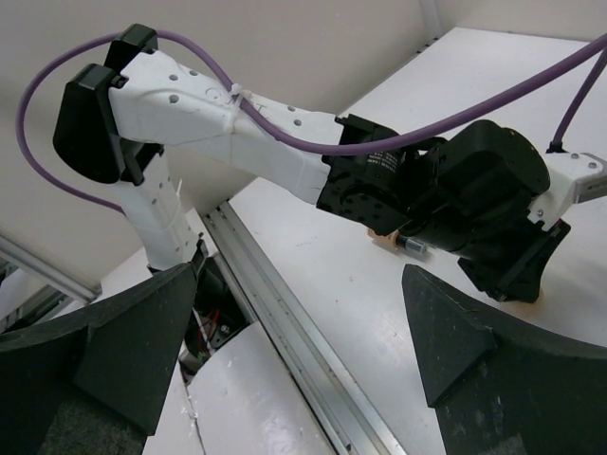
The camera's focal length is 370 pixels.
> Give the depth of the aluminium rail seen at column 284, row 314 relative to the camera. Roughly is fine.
The depth is 577mm.
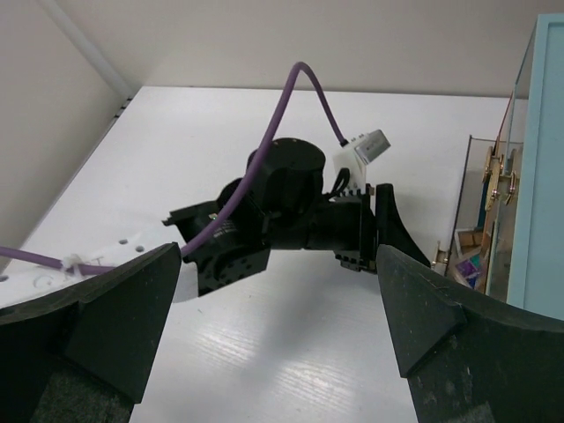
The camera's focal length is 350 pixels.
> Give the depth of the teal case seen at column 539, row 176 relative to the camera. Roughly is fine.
The depth is 227mm.
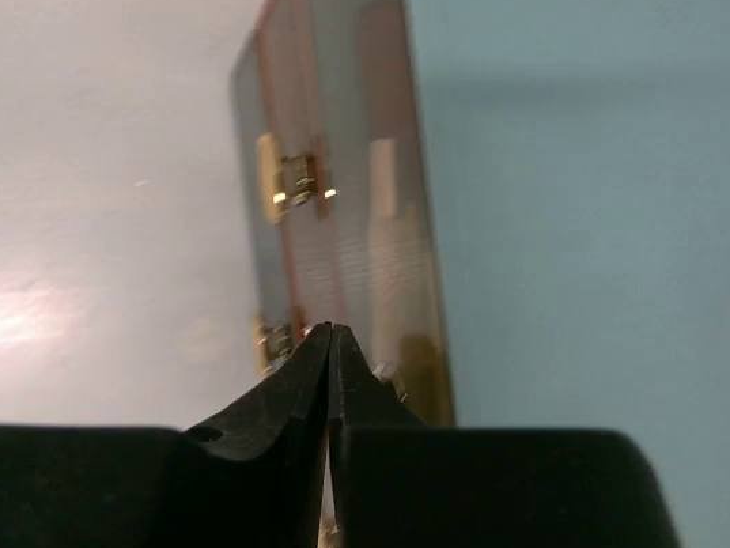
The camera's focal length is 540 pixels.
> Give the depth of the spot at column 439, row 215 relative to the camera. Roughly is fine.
The depth is 140mm.
